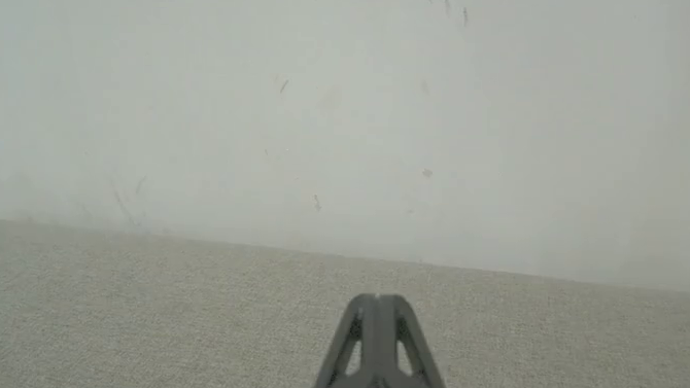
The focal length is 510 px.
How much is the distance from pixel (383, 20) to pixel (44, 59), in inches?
About 15.5 inches apart.
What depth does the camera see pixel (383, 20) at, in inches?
Looks like 19.2 inches.
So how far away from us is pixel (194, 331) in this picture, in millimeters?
It's 340 millimeters away.
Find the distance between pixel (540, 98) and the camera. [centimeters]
About 47.7 centimeters.
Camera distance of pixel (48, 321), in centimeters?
I'd say 35.6 centimeters.
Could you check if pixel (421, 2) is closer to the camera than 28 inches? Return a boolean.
True
